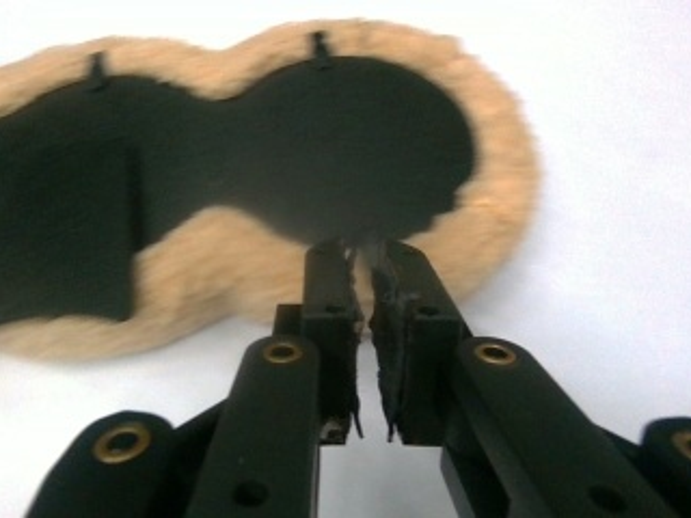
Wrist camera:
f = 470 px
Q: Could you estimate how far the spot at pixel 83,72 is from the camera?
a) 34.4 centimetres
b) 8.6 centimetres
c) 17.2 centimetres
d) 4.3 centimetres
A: c)
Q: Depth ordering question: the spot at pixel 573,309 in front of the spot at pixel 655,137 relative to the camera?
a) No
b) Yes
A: b)
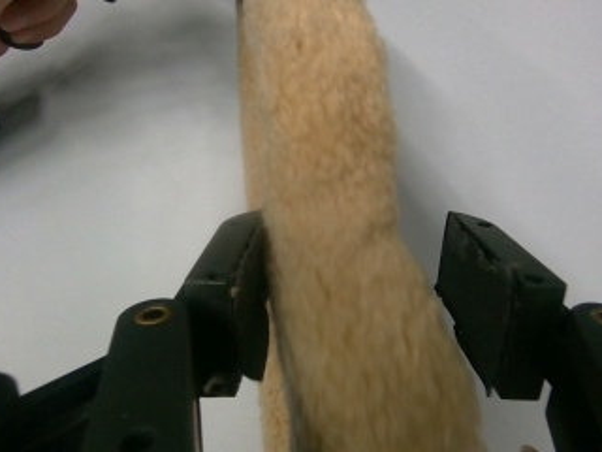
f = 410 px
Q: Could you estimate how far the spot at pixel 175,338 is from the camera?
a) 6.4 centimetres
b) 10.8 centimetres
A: a)
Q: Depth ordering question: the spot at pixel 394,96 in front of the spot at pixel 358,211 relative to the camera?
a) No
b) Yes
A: a)
